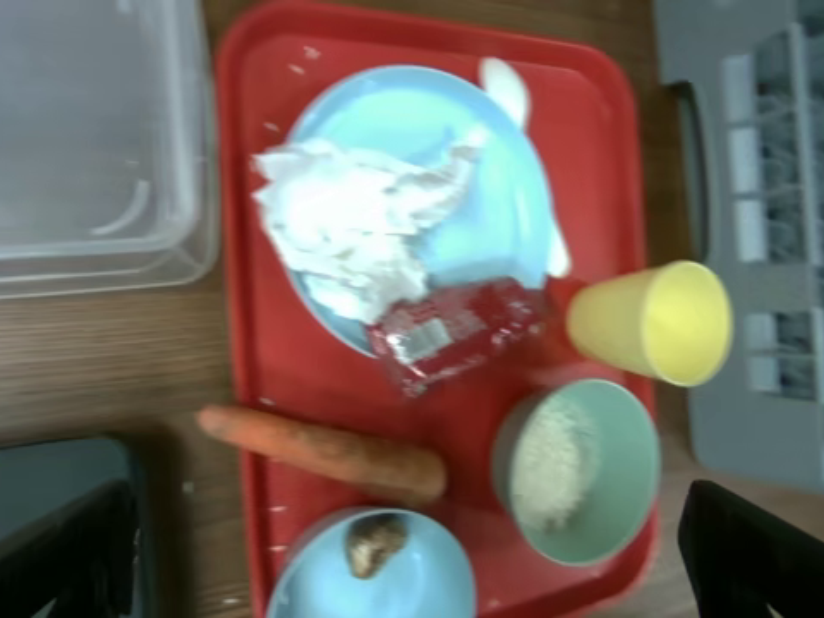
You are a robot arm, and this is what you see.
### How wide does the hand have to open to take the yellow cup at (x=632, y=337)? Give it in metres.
0.064 metres

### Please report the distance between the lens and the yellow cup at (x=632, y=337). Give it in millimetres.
334 millimetres

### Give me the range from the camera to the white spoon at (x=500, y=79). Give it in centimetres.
37.5 centimetres

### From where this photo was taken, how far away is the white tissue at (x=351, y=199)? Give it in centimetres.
30.2 centimetres

